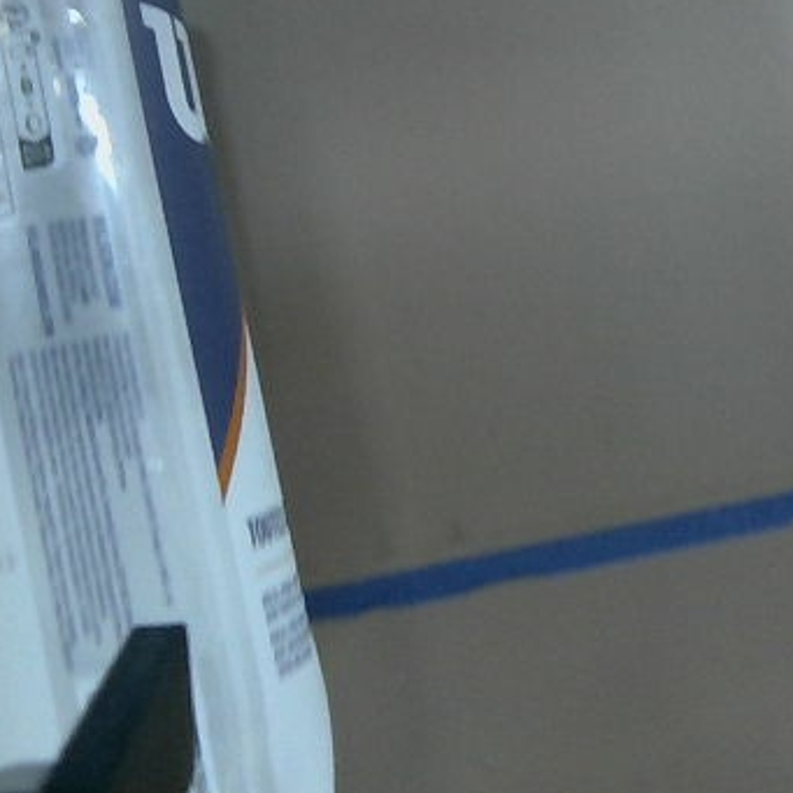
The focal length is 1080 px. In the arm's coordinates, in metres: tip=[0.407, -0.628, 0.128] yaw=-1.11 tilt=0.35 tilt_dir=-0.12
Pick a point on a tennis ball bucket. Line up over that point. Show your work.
Tennis ball bucket: at (82, 436)
Spot straight below the gripper: (387, 562)
Error right in the image ~ -0.070 m
Error up in the image ~ 0.032 m
Image right, in the arm's axes = (cos(yaw), sin(yaw)) = (cos(-1.11), sin(-1.11)) = (0.445, -0.896)
Image up, in the arm's axes = (-sin(yaw), cos(yaw)) = (0.896, 0.445)
Move = error right * image right + error up * image up = -0.070 * (0.445, -0.896) + 0.032 * (0.896, 0.445) = (-0.002, 0.077) m
New position = tip + move = (0.407, -0.628) + (-0.002, 0.077) = (0.405, -0.551) m
Length of the move = sqrt((-0.002)**2 + 0.077**2) = 0.077 m
Already lined up (within 0.02 m)? 0.077 >= 0.02, so no
